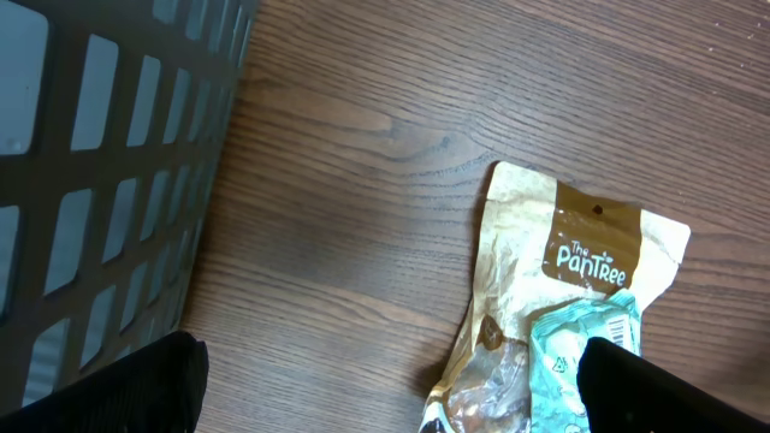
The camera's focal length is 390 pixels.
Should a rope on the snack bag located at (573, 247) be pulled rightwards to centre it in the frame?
No.
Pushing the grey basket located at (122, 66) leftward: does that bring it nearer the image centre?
No.
